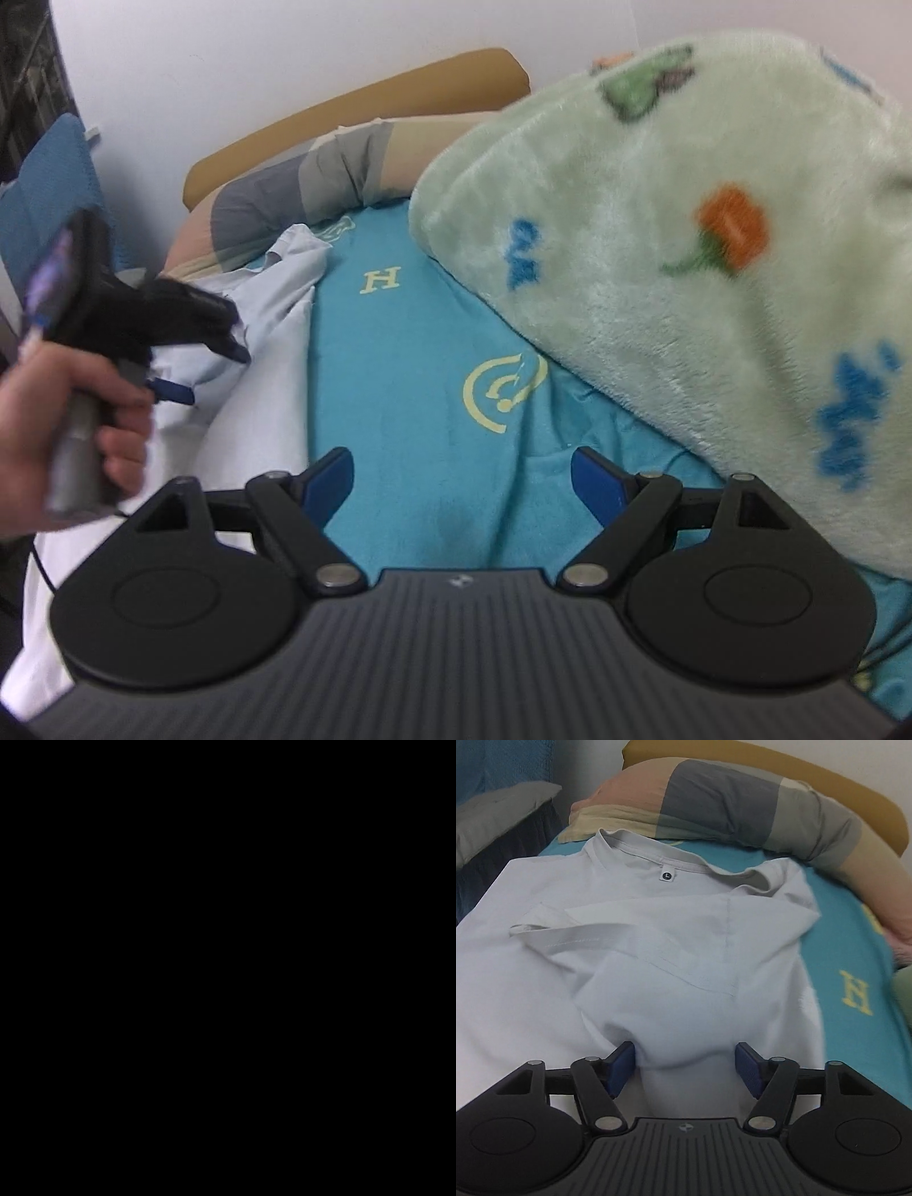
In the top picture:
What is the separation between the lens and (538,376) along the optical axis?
0.903 ft

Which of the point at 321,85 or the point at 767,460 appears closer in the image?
the point at 767,460

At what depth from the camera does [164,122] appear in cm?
77.7

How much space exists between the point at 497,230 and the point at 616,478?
0.781 ft

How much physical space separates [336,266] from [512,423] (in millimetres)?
326

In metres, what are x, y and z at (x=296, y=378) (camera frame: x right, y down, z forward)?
(-0.130, 0.018, 0.313)

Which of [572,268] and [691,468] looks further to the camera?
[572,268]

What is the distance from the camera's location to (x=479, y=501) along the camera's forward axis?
0.220m

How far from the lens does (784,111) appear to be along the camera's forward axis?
149 mm

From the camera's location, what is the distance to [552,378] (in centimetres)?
28.7

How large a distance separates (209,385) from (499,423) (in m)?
0.265

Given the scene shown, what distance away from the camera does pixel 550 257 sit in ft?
0.885

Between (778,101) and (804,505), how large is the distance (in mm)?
209

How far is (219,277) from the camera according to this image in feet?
1.706

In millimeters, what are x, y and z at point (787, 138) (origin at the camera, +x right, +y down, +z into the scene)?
(165, -110, 148)

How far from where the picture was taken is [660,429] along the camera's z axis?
0.744ft

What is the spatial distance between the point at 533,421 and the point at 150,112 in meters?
1.213

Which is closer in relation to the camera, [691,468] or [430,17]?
[691,468]

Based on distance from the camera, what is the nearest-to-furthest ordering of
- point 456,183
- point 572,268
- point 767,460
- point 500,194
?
point 767,460, point 572,268, point 500,194, point 456,183

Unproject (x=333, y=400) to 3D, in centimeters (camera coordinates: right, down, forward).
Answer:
(-9.8, 3.5, 30.6)

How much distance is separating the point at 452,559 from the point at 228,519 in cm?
14.3

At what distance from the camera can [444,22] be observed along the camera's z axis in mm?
767

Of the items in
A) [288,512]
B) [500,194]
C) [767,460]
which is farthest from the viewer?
[500,194]
